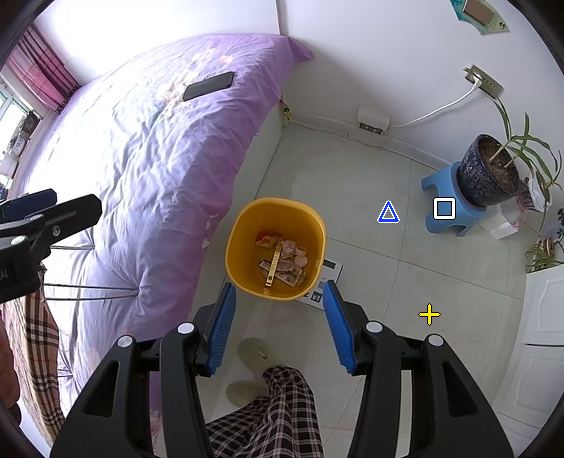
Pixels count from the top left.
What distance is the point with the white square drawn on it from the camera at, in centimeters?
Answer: 68.3 cm
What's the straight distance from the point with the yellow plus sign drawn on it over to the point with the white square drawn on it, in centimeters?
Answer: 44.7 cm
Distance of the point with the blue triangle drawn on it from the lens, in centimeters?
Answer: 85.2 cm
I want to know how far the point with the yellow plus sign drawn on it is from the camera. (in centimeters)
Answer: 71.0 cm
